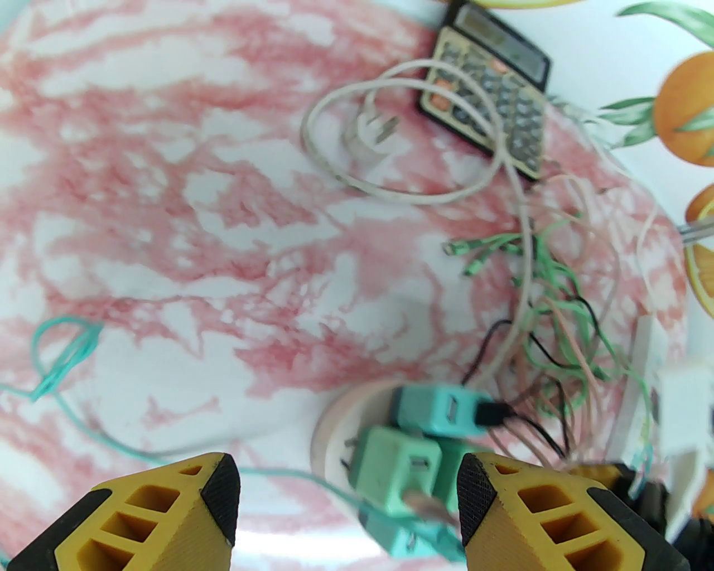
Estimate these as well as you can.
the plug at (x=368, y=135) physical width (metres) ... 0.036
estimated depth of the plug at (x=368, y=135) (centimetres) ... 24.7
